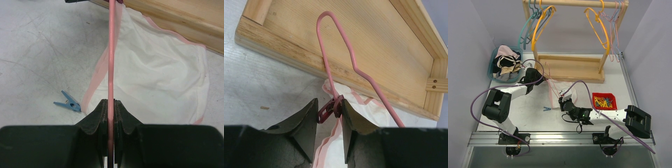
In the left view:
(1) Say the depth of the underwear at (x=157, y=70).
[A] 28 cm
[B] 58 cm
Solution: A
(2) Distance of the spot at (x=62, y=85) from the lens?
[A] 46 cm
[B] 28 cm
Solution: B
(3) Along the viewing direction, how far away is the spot at (x=148, y=119)?
[A] 12 cm
[B] 51 cm
[C] 6 cm
[D] 24 cm
Solution: D
(4) Looking at this photo, what's the depth of the spot at (x=205, y=73)?
[A] 54 cm
[B] 26 cm
[C] 13 cm
Solution: B
(5) Work out how far the spot at (x=32, y=114) is from the underwear at (x=157, y=70).
[A] 44 cm
[B] 26 cm
[C] 9 cm
[D] 16 cm
Solution: B
(6) Find the distance between the spot at (x=32, y=114) and the camera.
[A] 26 cm
[B] 90 cm
[C] 49 cm
Solution: A
(7) Quick sanity check: the spot at (x=92, y=17) more than 17 cm out from the camera?
[A] Yes
[B] No
Solution: A
(8) At what distance from the camera does the spot at (x=13, y=95) appear?
[A] 16 cm
[B] 5 cm
[C] 9 cm
[D] 28 cm
Solution: D
